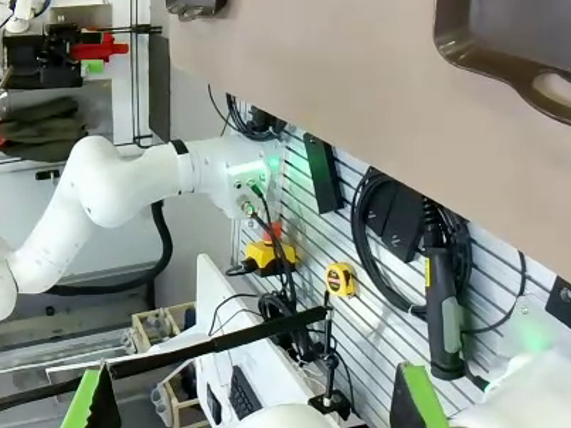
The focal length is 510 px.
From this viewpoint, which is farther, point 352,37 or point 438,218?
point 438,218

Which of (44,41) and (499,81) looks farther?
(44,41)

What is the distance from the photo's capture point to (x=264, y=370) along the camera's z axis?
1114 millimetres

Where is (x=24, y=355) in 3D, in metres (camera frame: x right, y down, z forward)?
(-2.267, 1.225, 3.971)

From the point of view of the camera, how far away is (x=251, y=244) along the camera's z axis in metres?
1.05

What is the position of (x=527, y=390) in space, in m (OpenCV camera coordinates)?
(0.240, 0.169, 0.446)

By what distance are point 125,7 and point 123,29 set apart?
179 millimetres

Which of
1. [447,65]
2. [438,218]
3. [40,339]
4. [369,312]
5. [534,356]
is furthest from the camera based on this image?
[40,339]

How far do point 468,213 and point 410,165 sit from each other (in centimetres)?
8.8

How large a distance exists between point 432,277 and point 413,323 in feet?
0.47

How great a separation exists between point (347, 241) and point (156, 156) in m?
0.42

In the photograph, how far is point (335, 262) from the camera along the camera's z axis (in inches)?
35.46

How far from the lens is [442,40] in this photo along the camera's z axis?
40.6cm

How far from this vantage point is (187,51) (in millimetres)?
1046

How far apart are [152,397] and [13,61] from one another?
330.5cm

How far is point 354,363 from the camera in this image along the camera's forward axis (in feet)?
2.96

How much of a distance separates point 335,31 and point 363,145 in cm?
13.9

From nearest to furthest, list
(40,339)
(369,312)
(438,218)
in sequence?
(438,218)
(369,312)
(40,339)

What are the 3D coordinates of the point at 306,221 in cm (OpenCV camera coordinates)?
(4.1, 1.5, 98.9)

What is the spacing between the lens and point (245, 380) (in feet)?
3.99

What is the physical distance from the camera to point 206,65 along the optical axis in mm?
958

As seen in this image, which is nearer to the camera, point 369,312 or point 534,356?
point 534,356

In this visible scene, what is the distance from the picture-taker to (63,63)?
74.9cm
